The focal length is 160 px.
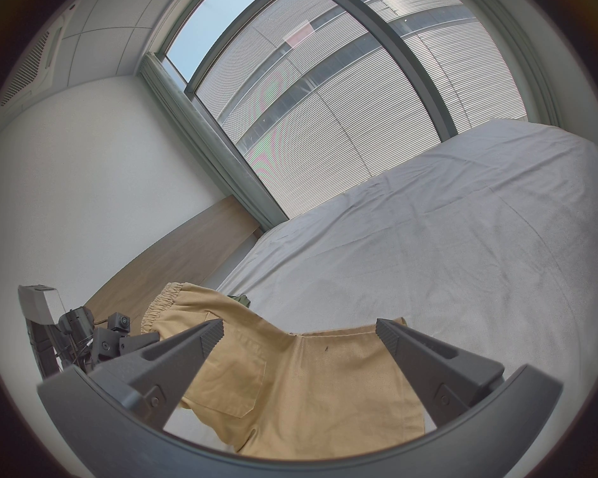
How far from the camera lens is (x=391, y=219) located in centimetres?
43.7

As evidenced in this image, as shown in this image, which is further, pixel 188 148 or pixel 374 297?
pixel 188 148

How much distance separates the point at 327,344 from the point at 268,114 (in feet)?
4.648

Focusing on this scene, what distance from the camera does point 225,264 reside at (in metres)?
1.132

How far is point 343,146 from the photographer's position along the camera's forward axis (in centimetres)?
101.2

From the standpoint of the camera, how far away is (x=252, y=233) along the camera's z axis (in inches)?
56.60

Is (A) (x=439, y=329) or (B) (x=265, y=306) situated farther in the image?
(B) (x=265, y=306)

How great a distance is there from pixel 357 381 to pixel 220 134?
5.618 ft

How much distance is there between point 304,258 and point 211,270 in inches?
30.15

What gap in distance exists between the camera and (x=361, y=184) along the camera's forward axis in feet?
3.054

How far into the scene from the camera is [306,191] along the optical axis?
1.280 metres

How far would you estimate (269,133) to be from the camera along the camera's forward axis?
3.710ft

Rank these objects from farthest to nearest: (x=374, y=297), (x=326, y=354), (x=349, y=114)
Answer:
(x=349, y=114)
(x=374, y=297)
(x=326, y=354)

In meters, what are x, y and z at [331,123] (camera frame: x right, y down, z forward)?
(0.217, -0.777, 0.955)

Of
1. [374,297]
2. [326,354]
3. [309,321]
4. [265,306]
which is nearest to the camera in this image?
[326,354]

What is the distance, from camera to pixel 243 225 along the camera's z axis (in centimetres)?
135.7

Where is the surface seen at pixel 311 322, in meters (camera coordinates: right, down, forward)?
(0.026, 0.177, 0.324)

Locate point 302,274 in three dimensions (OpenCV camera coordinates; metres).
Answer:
(0.010, 0.112, 0.514)

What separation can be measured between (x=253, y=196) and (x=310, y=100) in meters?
0.843

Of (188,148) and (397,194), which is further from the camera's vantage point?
(188,148)

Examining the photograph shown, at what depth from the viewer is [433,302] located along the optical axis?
192 mm

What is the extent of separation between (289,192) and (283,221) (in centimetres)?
25.0

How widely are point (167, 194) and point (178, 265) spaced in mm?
582
